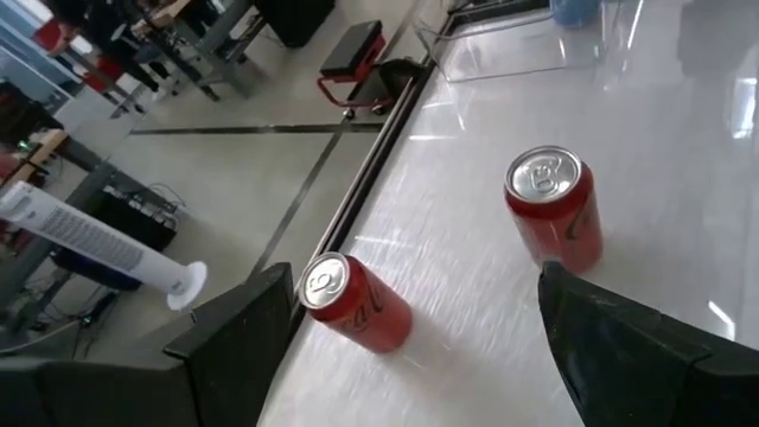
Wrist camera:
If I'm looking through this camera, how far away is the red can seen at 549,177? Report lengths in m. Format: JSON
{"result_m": 0.287}
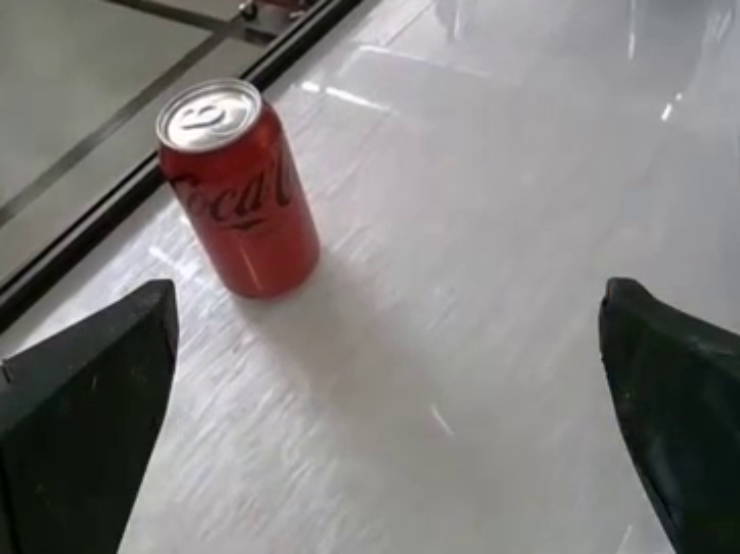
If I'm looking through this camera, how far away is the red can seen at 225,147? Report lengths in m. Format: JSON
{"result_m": 0.316}
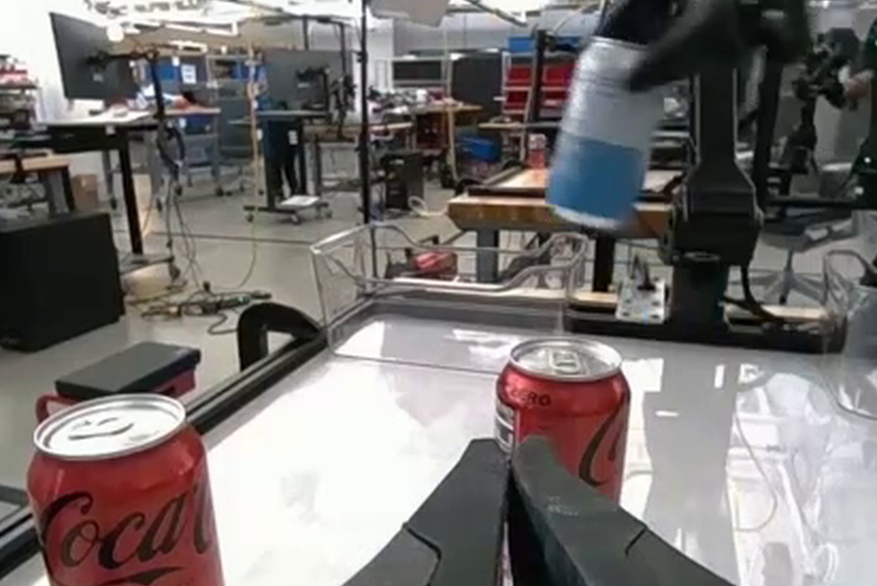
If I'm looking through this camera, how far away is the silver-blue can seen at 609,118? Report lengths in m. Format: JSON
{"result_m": 0.450}
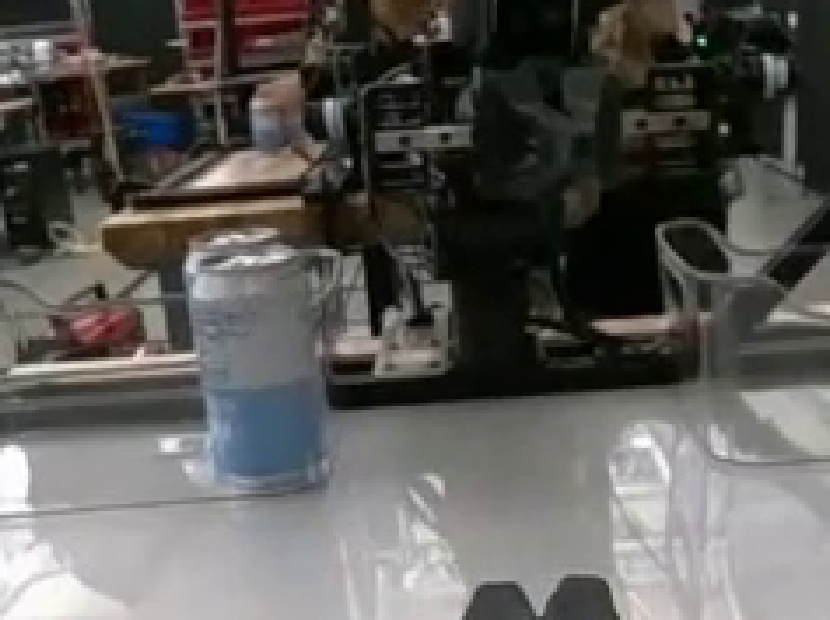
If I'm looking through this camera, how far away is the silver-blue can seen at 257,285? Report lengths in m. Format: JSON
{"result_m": 0.608}
